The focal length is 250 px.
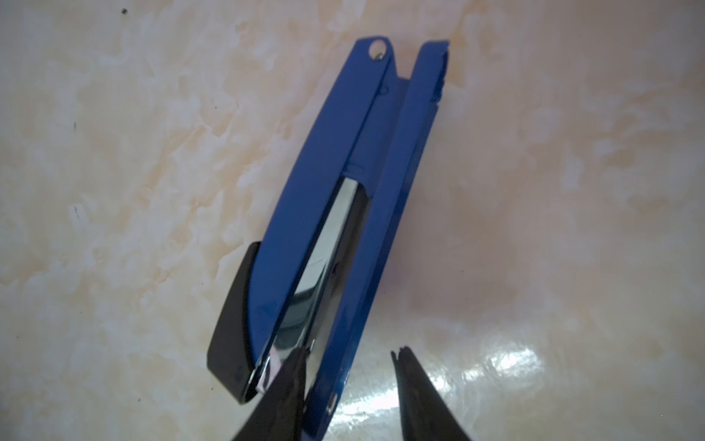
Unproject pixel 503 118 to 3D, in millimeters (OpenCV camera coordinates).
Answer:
(63, -40, 102)

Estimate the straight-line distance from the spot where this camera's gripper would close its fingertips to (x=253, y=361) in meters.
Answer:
0.04

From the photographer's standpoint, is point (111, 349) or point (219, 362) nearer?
point (219, 362)

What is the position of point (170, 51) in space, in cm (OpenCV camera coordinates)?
(-9.6, -8.5, 13.2)

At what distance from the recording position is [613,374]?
99mm

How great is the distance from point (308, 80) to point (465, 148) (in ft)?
0.26

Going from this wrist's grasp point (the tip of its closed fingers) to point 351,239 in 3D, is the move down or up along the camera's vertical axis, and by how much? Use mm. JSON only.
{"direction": "up", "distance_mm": 44}

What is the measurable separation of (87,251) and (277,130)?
14.2cm

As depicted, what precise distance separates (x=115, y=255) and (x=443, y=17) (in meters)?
0.21

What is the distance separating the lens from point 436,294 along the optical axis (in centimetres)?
11.2

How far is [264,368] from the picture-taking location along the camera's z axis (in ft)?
0.33

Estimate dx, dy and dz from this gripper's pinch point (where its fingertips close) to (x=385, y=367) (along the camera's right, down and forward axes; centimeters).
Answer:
(1.8, 1.5, 2.4)

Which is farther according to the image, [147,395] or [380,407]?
[147,395]

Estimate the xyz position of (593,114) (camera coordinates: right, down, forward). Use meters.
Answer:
(0.095, -0.039, 0.096)

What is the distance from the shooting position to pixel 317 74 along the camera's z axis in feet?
0.38

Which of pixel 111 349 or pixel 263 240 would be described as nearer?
pixel 263 240

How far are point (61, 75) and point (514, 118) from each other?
0.816 feet

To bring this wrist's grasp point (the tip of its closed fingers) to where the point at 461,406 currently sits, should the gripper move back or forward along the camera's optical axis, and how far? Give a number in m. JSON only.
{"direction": "forward", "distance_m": 0.018}

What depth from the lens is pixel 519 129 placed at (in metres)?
0.10

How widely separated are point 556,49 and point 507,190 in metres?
0.05

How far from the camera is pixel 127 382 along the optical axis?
151 millimetres

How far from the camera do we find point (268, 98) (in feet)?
0.40

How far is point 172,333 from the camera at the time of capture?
0.466 ft

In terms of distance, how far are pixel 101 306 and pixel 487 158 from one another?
229 mm

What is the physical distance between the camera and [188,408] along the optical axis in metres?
0.14
